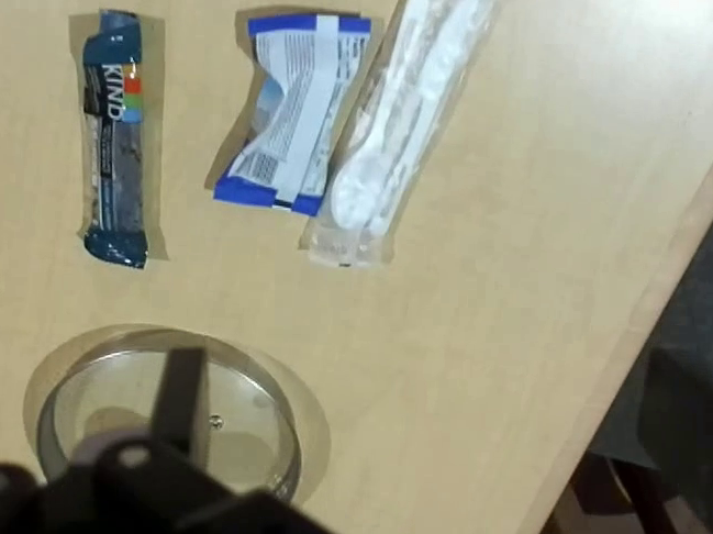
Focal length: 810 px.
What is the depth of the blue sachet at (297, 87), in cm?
51.7
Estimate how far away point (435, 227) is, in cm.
54.7
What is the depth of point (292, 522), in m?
0.093
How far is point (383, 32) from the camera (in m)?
0.482
